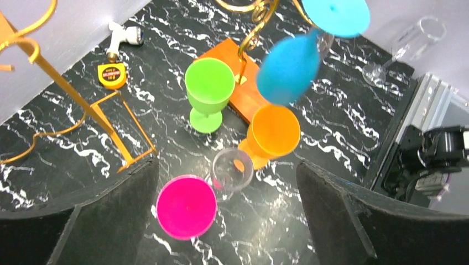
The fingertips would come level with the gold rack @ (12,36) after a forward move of 10.4 cm.
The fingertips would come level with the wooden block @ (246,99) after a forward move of 33.9 cm.
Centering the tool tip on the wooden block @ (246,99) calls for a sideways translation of 4.1 cm right.
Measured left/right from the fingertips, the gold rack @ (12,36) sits 17.6 cm left.
